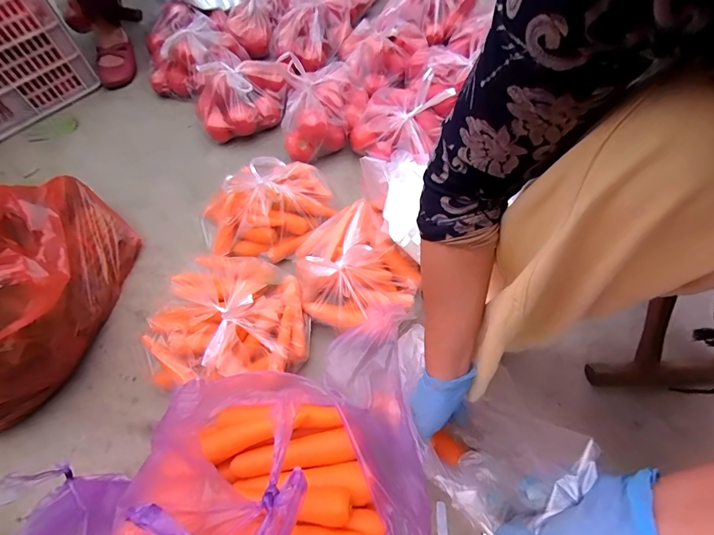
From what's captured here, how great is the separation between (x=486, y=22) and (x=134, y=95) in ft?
2.989

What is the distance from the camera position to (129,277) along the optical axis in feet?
2.381

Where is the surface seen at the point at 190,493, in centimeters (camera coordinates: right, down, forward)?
(-13.1, 17.8, 28.7)

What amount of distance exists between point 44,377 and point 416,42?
3.349 ft

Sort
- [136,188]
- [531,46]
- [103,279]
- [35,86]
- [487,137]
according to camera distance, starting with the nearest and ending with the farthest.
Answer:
[531,46] → [487,137] → [103,279] → [136,188] → [35,86]

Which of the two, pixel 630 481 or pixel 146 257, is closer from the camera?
pixel 630 481

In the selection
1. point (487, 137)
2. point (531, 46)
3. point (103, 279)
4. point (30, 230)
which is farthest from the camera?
point (103, 279)

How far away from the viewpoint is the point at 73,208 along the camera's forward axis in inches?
28.16

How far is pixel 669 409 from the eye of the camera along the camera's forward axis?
1.959 feet

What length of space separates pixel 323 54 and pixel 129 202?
60.8cm

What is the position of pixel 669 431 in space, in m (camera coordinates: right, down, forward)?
(0.495, 0.260, 0.578)

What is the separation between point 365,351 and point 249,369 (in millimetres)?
216

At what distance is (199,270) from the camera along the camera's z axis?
0.643 metres

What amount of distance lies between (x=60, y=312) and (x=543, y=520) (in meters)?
0.650

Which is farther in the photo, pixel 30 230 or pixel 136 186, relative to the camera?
pixel 136 186

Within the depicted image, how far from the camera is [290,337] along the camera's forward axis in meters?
0.590

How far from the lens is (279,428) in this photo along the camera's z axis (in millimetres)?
312

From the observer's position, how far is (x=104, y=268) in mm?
695

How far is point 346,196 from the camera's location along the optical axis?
83.2cm

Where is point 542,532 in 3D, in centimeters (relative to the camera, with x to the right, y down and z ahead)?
(14.1, 20.1, 27.6)

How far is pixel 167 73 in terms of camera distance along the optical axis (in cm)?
93.0

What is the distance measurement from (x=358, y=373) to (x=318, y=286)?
0.609ft

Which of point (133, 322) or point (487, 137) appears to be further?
point (133, 322)
